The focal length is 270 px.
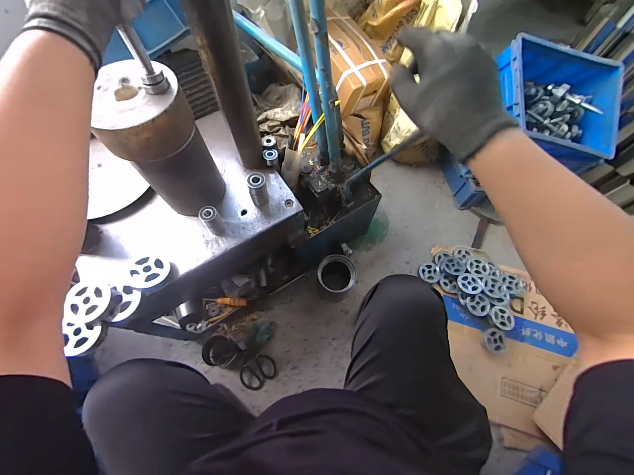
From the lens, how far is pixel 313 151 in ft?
2.647

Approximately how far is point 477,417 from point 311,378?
1.698 ft

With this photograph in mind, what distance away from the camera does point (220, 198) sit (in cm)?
62.6

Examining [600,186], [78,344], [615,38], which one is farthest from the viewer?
[600,186]

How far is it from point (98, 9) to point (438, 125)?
0.356 meters

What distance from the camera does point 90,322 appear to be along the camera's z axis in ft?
1.627

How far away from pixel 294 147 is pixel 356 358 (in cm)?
51.4

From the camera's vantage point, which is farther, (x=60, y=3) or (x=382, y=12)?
(x=382, y=12)

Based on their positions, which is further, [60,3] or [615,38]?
[615,38]

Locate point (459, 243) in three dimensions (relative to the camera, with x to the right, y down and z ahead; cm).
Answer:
(58.6, 2.5, 112.9)

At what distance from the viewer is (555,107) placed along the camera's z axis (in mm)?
870

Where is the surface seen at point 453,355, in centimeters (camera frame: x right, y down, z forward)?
(50.6, 43.8, 101.9)

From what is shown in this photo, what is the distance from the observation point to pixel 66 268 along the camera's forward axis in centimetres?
22.8

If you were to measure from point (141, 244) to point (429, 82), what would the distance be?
63.0cm

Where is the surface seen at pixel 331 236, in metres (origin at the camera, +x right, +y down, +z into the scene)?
(0.048, -0.002, 0.900)

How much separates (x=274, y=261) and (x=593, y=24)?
142.5 cm

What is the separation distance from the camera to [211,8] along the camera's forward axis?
0.366 metres

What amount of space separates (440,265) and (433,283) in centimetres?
7.1

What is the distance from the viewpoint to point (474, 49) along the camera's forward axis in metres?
0.273

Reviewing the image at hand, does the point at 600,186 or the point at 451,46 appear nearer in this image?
the point at 451,46

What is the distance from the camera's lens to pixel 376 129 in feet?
3.788

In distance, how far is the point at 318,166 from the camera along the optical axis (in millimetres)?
771

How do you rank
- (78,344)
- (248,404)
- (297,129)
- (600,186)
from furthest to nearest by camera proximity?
(600,186) > (248,404) > (297,129) > (78,344)
